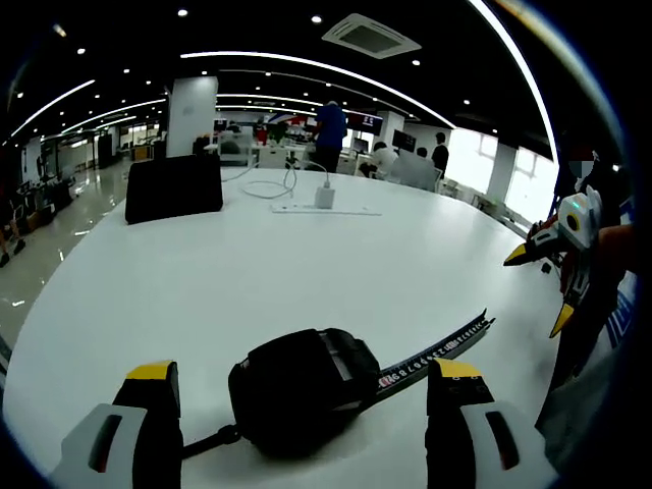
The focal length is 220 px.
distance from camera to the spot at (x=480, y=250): 49.6 cm
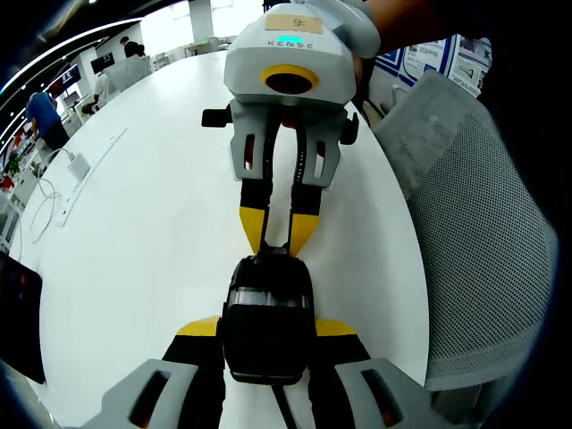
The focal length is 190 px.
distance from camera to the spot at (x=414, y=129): 23.5 cm
